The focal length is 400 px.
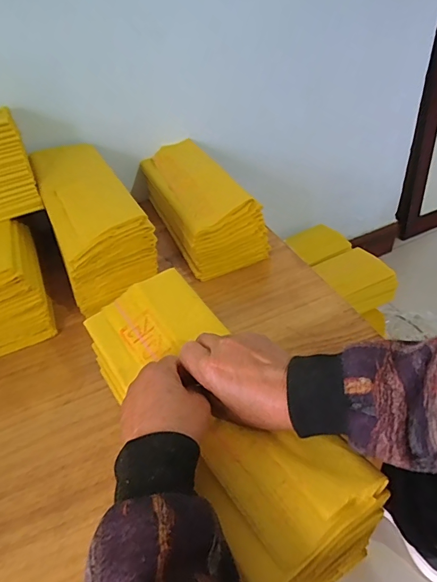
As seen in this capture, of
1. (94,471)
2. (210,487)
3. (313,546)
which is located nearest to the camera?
(313,546)

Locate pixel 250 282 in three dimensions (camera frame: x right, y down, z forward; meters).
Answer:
(0.051, -0.014, 0.647)

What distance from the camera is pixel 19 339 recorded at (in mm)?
581

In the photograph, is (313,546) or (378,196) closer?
(313,546)

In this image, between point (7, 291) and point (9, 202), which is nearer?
point (7, 291)

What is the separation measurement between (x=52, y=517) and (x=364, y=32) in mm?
1166

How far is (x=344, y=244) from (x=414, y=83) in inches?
17.13

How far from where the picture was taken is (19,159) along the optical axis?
2.024ft

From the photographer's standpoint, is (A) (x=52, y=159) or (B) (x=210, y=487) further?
(A) (x=52, y=159)

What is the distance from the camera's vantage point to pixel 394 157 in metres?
1.139

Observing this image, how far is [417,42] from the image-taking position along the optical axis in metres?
0.939

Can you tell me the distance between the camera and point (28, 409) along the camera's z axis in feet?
1.663

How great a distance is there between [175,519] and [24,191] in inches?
22.66

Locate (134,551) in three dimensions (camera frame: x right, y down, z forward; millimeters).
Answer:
(-45, 140, 215)

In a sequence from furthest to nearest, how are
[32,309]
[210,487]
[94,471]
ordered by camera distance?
[32,309]
[94,471]
[210,487]

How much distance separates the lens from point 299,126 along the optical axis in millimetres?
1137

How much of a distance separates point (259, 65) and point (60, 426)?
41.15 inches

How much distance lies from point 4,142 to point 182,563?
0.612 meters

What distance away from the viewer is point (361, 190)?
4.000 ft

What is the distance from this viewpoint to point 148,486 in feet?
0.814

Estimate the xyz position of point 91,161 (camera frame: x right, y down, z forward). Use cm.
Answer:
(-21.6, -22.1, 68.4)

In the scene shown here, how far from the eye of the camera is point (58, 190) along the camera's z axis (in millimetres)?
623

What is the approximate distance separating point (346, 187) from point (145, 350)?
3.325ft
